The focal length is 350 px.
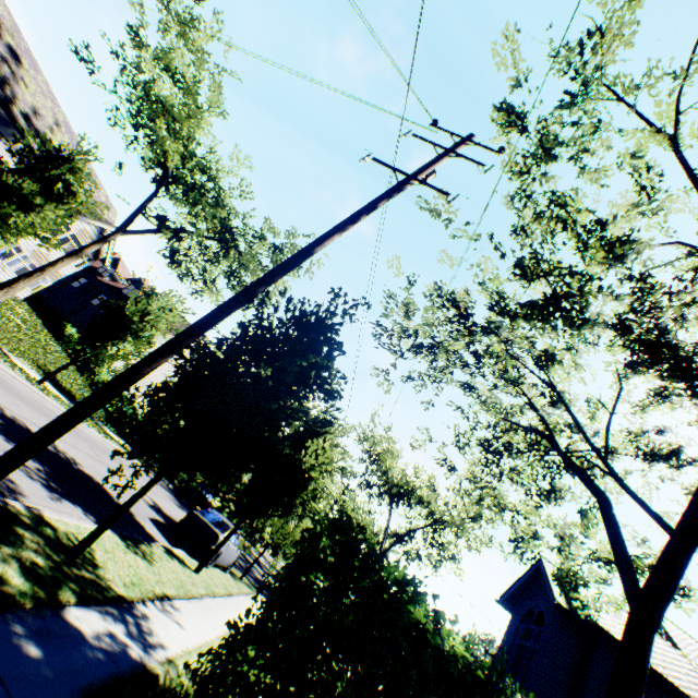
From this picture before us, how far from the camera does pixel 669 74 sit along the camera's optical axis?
18.6ft

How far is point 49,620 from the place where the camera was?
13.3 feet

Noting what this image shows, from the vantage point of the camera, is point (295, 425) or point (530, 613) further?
point (530, 613)

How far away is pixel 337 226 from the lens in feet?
21.4

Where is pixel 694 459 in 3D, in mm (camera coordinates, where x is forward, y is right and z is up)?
(8961, 8863, -2842)

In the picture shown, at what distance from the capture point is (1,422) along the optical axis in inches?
323

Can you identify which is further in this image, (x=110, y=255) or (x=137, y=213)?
(x=110, y=255)

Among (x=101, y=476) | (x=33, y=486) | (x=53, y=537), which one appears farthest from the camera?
(x=101, y=476)

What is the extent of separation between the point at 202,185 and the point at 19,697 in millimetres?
28167

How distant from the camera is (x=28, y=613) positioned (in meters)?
3.85

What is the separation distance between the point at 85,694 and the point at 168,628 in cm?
329

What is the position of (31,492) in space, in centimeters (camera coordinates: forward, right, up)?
(659, -601, -271)

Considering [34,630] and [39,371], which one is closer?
[34,630]

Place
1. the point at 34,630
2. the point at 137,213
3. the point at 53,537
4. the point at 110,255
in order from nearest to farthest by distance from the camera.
the point at 34,630
the point at 53,537
the point at 137,213
the point at 110,255

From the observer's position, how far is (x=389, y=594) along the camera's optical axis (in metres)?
4.94

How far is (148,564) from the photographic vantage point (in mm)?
8320

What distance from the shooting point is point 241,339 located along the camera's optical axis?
23.9 ft

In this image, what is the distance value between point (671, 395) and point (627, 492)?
2.74 m

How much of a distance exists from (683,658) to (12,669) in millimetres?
22519

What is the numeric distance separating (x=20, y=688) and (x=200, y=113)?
78.6 ft

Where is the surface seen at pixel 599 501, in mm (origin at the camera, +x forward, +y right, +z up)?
(8430, 6046, -3675)

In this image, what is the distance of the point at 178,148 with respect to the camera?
1962 cm

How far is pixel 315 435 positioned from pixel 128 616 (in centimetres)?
878
